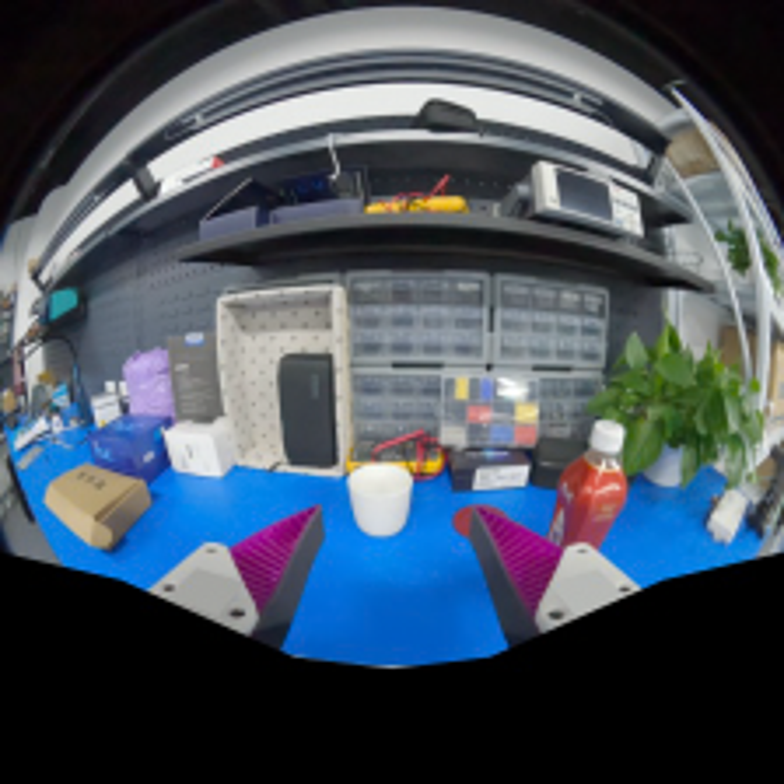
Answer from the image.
Is the width of the cup small enough for fingers that open to 20 centimetres? Answer yes or no. Answer: yes
From where the camera sits, is the cup farther or closer than the bottle? Answer: farther
Direction check: does moving the bottle to the cup mean going left or right in the image? Answer: left
Benchmarked against the bottle, is the purple jug farther or closer from the viewer's standpoint? Answer: farther
Keeping the purple jug where it is, which way must the cup be moved to reach it, right or left? Answer: left
